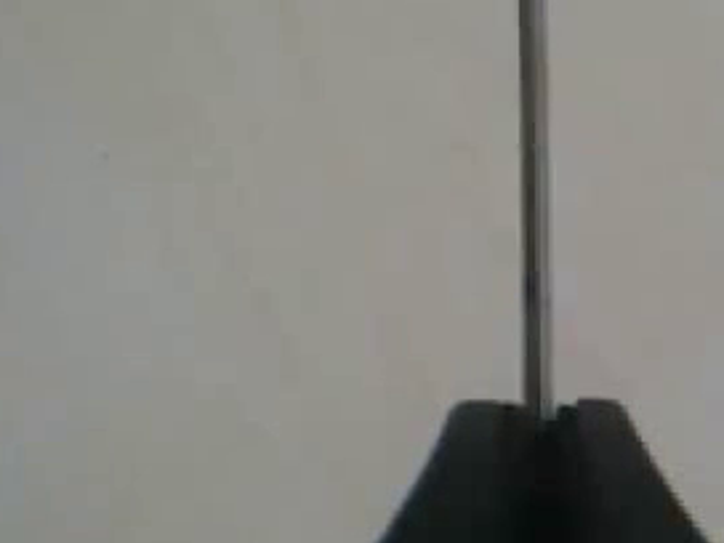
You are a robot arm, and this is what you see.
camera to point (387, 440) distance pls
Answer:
Approximately 25.6 centimetres.
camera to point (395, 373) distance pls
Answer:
Approximately 25.4 centimetres.
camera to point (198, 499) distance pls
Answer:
Approximately 26.4 centimetres.
